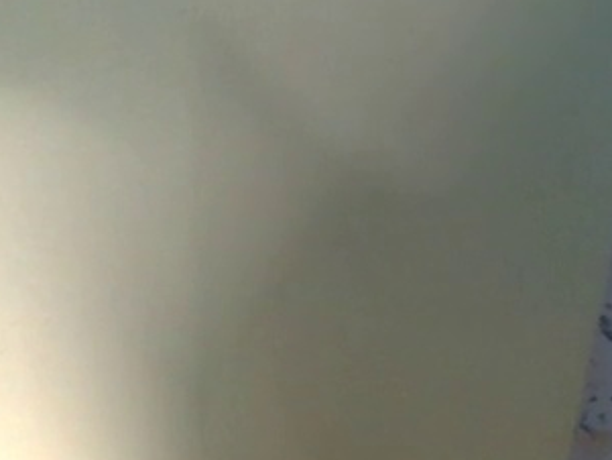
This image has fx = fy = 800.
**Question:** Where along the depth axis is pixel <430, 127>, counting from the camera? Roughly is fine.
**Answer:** Close to 8 centimeters.

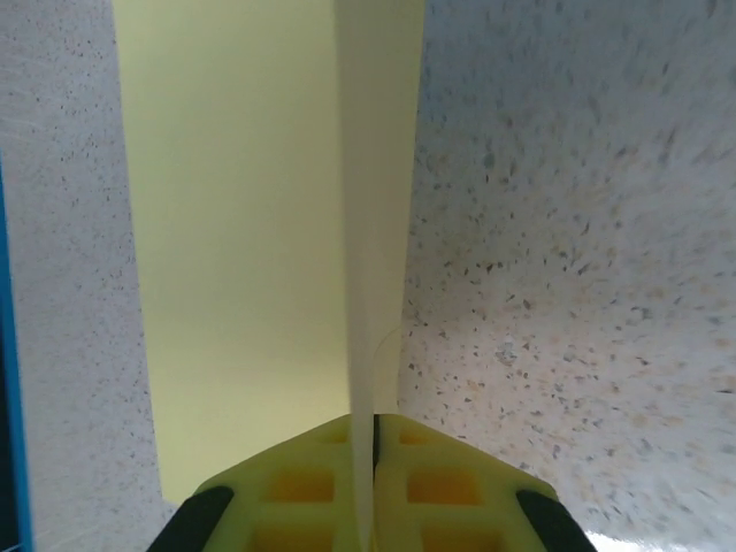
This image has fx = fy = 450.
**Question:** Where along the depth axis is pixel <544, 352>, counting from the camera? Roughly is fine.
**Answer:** Close to 16 centimeters.

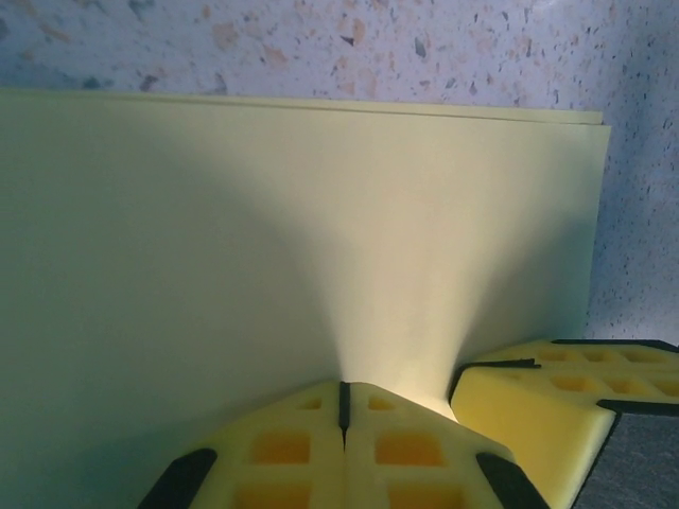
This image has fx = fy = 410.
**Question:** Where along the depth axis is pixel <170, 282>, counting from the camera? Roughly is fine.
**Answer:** Close to 7 centimeters.

